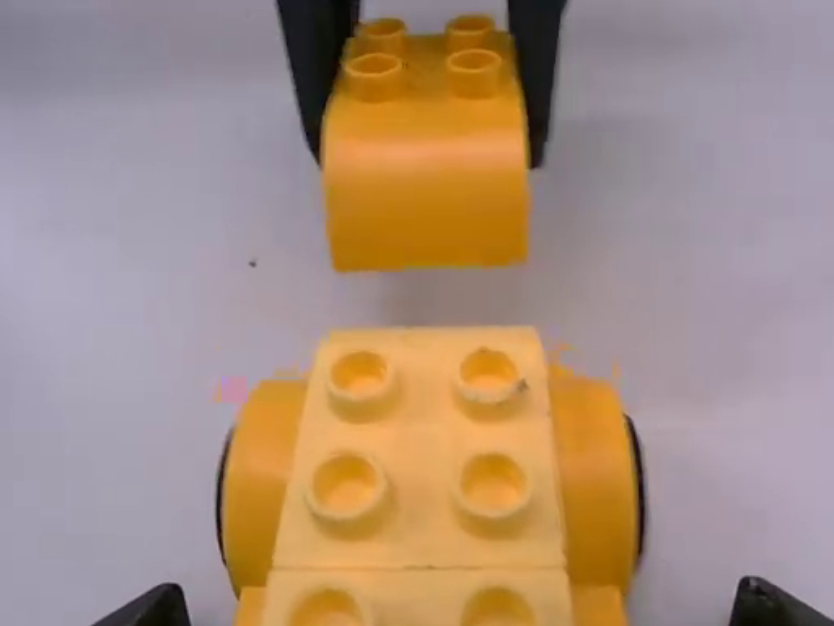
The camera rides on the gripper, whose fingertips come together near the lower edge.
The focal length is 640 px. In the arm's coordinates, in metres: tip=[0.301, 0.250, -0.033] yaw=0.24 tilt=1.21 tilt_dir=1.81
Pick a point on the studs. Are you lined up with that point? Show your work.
Studs: pixel (494, 486)
Going straight down, the gripper lands at: (462, 618)
Offset right in the picture ≈ 0.005 m
Offset up in the picture ≈ 0.003 m
Picture right, in the arm's axes = (cos(yaw), sin(yaw)) = (cos(0.24), sin(0.24)) = (0.971, 0.238)
Picture up, in the arm's axes = (-sin(yaw), cos(yaw)) = (-0.238, 0.971)
Move = offset right · picture right + offset up · picture up = 0.005 · (0.971, 0.238) + 0.003 · (-0.238, 0.971) = (0.004, 0.004) m
Goal = tip + move = (0.301, 0.250) + (0.004, 0.004) = (0.305, 0.254) m
Distance to move = √(0.004² + 0.004²) = 0.006 m
Lined up (within 0.02 m)? 0.006 < 0.02, so yes
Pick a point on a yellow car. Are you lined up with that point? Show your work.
Yellow car: pixel (414, 540)
Going straight down, the gripper lands at: (462, 618)
Offset right in the picture ≈ -0.004 m
Offset up in the picture ≈ -0.004 m
Picture right, in the arm's axes = (cos(yaw), sin(yaw)) = (cos(0.24), sin(0.24)) = (0.971, 0.238)
Picture up, in the arm's axes = (-sin(yaw), cos(yaw)) = (-0.238, 0.971)
Move = offset right · picture right + offset up · picture up = -0.004 · (0.971, 0.238) + (-0.004) · (-0.238, 0.971) = (-0.003, -0.005) m
Goal = tip + move = (0.301, 0.250) + (-0.003, -0.005) = (0.298, 0.245) m
Distance to move = √((-0.003)² + (-0.005)²) = 0.006 m
Lined up (within 0.02 m)? 0.006 < 0.02, so yes
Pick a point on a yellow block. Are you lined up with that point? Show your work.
Yellow block: pixel (427, 188)
Going straight down, the gripper lands at: (462, 618)
Offset right in the picture ≈ -0.005 m
Offset up in the picture ≈ 0.053 m
Picture right, in the arm's axes = (cos(yaw), sin(yaw)) = (cos(0.24), sin(0.24)) = (0.971, 0.238)
Picture up, in the arm's axes = (-sin(yaw), cos(yaw)) = (-0.238, 0.971)
Move = offset right · picture right + offset up · picture up = -0.005 · (0.971, 0.238) + 0.053 · (-0.238, 0.971) = (-0.017, 0.050) m
Goal = tip + move = (0.301, 0.250) + (-0.017, 0.050) = (0.284, 0.300) m
Distance to move = √((-0.017)² + 0.050²) = 0.053 m
Lined up (within 0.02 m)? 0.053 ≥ 0.02, so no
